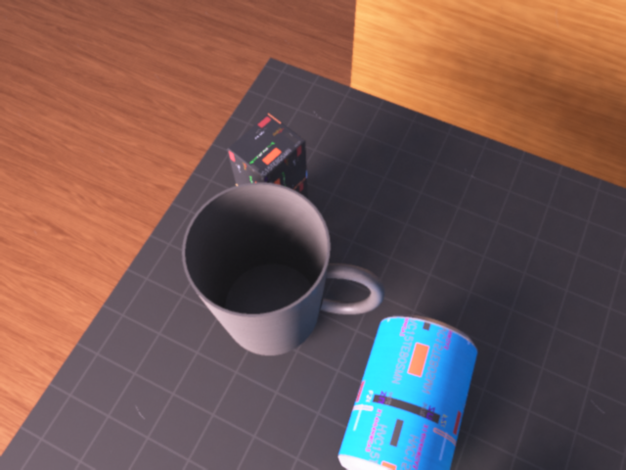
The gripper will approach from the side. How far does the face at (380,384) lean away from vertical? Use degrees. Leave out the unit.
48
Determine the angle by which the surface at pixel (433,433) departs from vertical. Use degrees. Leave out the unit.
63
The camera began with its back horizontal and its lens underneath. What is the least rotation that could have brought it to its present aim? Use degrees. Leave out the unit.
26
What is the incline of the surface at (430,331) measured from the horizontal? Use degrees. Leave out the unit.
4
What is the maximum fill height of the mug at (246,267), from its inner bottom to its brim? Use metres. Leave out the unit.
0.120
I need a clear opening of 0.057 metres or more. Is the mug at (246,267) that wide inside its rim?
yes
